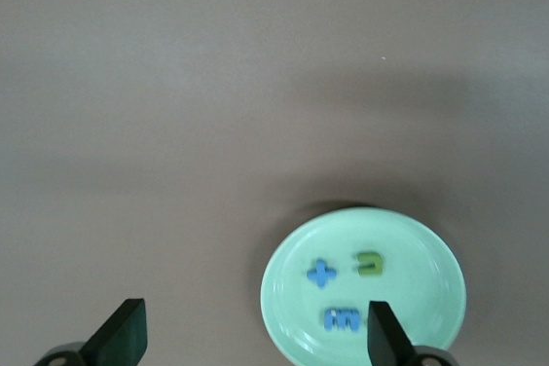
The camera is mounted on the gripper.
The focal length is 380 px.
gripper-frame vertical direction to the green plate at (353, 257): down
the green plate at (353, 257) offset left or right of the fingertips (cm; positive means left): -8
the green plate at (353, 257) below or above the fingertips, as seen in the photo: above
